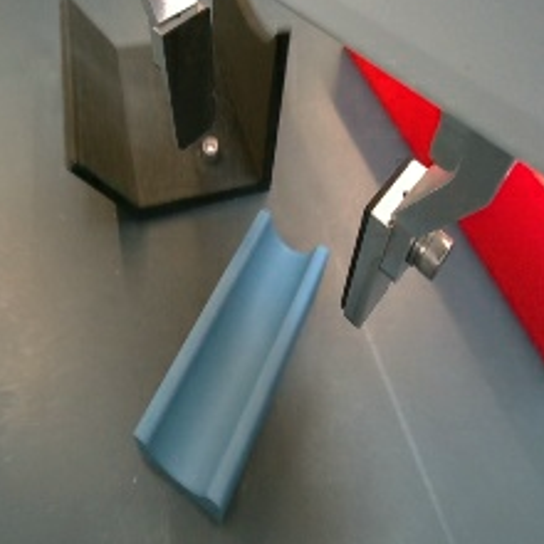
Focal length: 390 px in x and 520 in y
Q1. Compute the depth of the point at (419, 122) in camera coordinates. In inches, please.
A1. 10.0

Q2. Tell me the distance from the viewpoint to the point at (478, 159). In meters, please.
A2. 0.085

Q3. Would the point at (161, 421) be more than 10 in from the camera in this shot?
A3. no

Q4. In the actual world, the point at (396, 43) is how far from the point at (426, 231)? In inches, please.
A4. 1.8

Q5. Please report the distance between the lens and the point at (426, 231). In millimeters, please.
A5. 104

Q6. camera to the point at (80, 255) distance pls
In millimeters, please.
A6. 194

